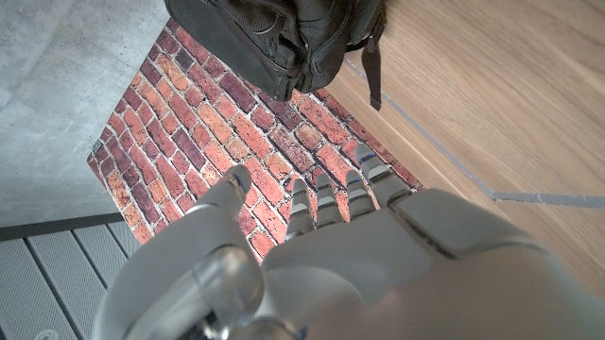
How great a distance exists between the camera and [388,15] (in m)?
0.26

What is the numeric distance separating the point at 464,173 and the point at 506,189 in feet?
0.22

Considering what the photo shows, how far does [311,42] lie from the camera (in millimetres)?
258

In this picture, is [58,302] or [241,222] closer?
[241,222]

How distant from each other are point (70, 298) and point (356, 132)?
1613 millimetres

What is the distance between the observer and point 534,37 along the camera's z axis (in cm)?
15.9

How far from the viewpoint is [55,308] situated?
3.408 feet

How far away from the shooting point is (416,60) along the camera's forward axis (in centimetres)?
27.6

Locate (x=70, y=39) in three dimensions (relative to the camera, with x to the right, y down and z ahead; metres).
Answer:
(-0.860, -0.474, 0.797)

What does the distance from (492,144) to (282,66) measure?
1.047 feet

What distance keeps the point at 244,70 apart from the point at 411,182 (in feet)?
1.79

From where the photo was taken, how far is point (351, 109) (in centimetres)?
63.3

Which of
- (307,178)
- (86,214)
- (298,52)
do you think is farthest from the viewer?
(86,214)

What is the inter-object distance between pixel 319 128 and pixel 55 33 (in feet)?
3.29

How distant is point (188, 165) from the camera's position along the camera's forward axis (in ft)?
2.66

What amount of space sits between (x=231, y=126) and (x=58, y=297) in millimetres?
1260

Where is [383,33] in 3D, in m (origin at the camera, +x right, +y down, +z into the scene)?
(0.117, -0.178, 0.288)

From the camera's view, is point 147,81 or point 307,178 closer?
point 307,178

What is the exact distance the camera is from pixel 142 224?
82.0cm

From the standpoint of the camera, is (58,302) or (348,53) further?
(58,302)

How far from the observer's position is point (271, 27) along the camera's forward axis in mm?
235

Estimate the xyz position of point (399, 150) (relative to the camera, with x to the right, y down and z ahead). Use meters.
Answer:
(0.276, -0.062, 0.572)

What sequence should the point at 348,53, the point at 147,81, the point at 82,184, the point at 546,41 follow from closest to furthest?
the point at 546,41
the point at 348,53
the point at 147,81
the point at 82,184
